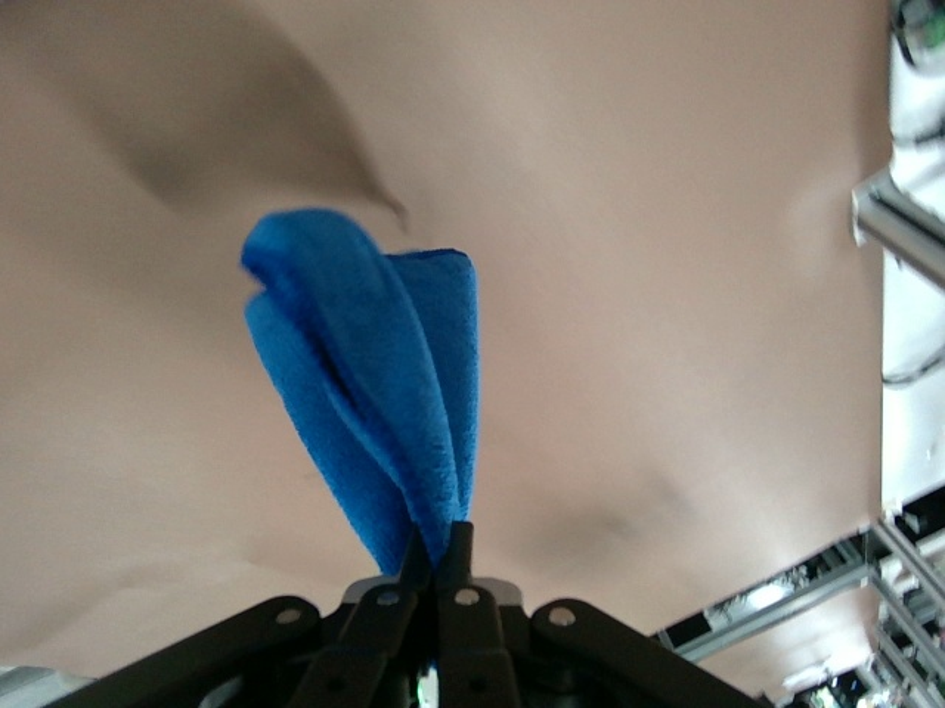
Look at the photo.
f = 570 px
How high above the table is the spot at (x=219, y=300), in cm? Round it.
0 cm.
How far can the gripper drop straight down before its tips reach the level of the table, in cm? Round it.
33 cm.
